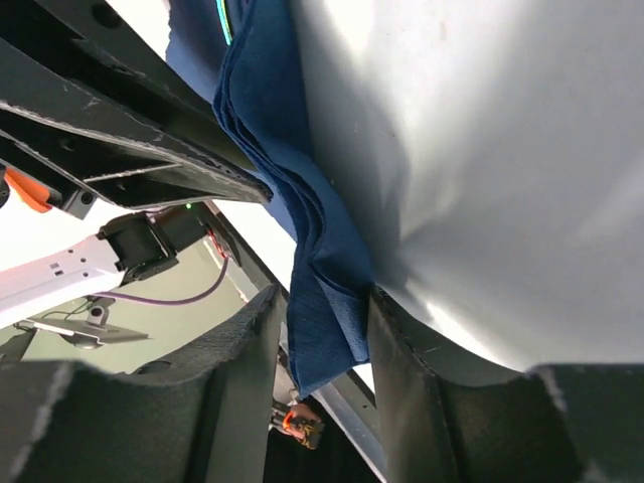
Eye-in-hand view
Q: The spot at (281, 58) vs the spot at (451, 82), which is nearer the lens?
A: the spot at (451, 82)
Q: Please estimate how far the spot at (451, 82) lies from the spot at (281, 58). Roughly is fine. Say it as you would aloud.
A: fifty-nine millimetres
Q: I'm checking: the spot at (86, 76) further than 340 millimetres from the camera?
A: no
